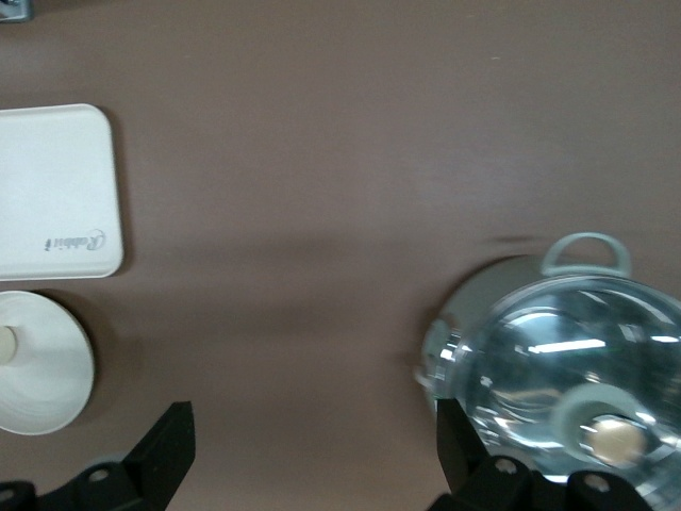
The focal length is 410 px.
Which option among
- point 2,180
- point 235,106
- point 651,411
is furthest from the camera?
point 2,180

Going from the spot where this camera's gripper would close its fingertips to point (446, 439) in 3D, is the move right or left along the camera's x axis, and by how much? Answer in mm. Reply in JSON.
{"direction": "right", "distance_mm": 45}

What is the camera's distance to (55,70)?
51.7 cm

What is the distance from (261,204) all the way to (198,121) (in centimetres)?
12.8

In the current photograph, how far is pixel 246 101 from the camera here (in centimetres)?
49.6

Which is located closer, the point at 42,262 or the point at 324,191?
the point at 324,191

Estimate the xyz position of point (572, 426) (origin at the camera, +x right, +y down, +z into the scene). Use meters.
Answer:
(0.185, 0.136, 0.328)

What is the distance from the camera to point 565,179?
467mm

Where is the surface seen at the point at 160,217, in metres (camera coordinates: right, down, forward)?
(-0.233, -0.050, 0.521)

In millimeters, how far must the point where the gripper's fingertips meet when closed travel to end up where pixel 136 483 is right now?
70

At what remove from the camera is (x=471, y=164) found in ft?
1.56

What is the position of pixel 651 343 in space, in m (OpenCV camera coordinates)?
(0.300, 0.084, 0.396)

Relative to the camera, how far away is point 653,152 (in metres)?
0.45

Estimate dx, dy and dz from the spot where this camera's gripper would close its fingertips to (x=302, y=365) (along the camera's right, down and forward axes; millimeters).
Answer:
(-40, 77, 357)

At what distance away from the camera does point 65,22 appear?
510 mm

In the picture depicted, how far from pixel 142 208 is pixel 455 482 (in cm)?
51.2

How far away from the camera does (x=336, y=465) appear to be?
528 millimetres

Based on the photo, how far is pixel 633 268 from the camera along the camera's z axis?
469 mm

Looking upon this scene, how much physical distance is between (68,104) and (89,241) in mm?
174

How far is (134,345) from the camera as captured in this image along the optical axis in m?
0.54

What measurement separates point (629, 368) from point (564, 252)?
0.14 metres

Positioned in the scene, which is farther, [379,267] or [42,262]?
[42,262]

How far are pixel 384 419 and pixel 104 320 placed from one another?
389 millimetres

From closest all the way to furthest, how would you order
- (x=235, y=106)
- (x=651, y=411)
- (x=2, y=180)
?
(x=651, y=411) < (x=235, y=106) < (x=2, y=180)

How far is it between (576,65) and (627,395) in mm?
350

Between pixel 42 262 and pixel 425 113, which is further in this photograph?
pixel 42 262

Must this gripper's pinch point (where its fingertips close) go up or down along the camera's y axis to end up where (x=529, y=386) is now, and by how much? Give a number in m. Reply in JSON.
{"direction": "down", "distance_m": 0.081}
